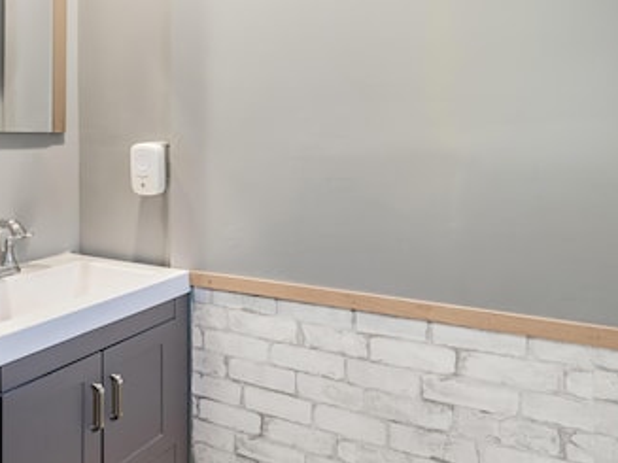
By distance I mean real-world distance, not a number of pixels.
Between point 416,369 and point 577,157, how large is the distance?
682 mm

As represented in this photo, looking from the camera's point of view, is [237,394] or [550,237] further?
[237,394]

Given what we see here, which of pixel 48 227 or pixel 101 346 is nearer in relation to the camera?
pixel 101 346

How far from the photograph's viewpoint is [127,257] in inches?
81.9

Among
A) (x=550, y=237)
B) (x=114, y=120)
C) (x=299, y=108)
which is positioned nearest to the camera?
(x=550, y=237)

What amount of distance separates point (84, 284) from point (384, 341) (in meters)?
1.04

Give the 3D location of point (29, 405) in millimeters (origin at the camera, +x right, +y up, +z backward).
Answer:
(-655, -401, -1420)

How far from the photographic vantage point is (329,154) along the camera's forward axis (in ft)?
5.48

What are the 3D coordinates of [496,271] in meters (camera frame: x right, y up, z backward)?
(0.47, -0.09, -1.50)

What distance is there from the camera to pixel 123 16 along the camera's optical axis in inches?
77.7

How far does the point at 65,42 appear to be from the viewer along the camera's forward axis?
2.03 metres

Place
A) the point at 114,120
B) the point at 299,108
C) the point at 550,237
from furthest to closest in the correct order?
1. the point at 114,120
2. the point at 299,108
3. the point at 550,237

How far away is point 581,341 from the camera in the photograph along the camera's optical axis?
1.42 meters

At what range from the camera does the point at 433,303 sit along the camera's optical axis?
5.18 feet

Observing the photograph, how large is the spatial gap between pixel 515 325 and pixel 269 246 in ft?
2.38

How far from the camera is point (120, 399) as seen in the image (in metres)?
1.66

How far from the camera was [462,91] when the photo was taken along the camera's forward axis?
1.48m

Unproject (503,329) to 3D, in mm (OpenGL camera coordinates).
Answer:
(483, -238, -1496)

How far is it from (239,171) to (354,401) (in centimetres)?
75

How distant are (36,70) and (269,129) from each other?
0.85 metres

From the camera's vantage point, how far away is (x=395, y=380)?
1.65 meters

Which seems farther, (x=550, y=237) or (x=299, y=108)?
(x=299, y=108)

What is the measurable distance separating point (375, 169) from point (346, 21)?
1.38ft
